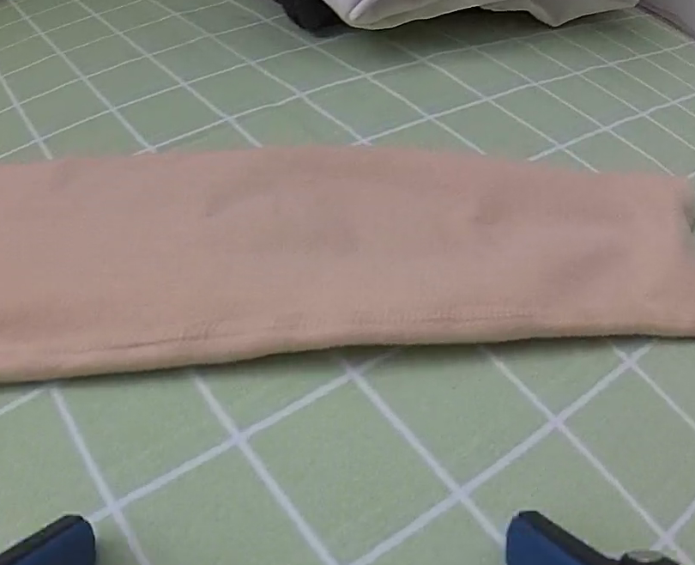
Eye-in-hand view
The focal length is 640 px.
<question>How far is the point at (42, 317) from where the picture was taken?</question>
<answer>roughly 18.2 centimeters</answer>
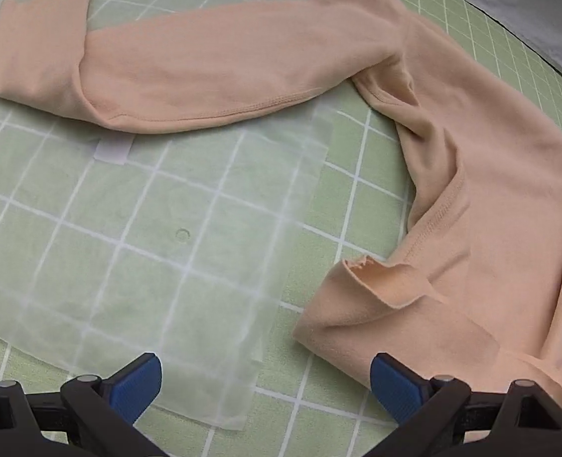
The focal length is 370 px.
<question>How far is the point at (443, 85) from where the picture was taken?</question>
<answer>roughly 27.3 centimeters</answer>
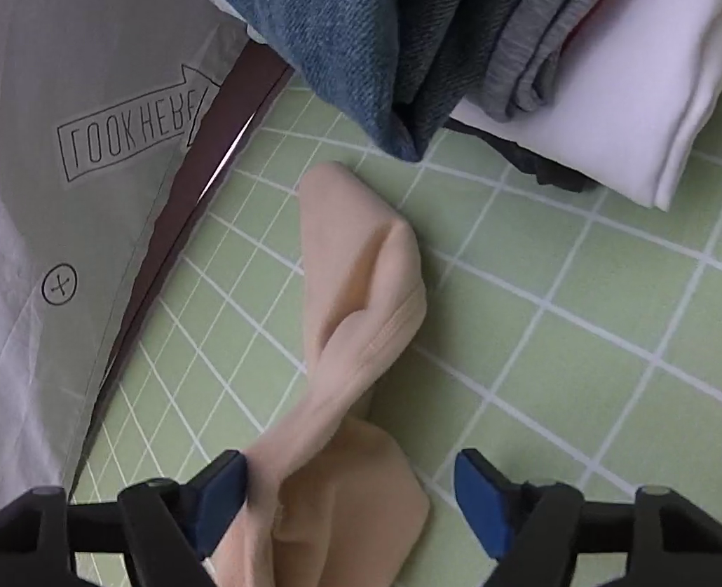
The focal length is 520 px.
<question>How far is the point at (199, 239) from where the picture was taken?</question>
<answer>roughly 37.7 centimeters</answer>
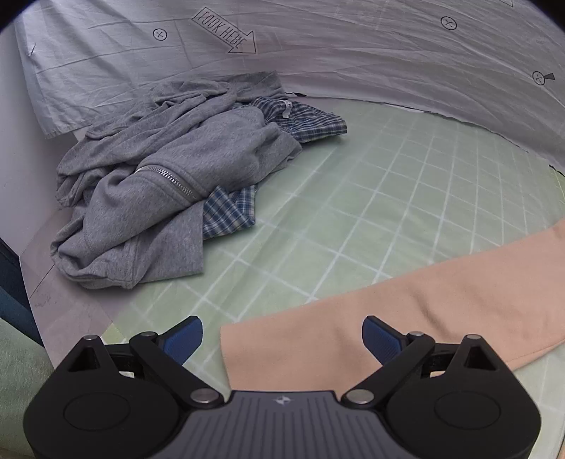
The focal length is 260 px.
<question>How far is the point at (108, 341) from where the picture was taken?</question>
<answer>roughly 19.5 centimeters</answer>
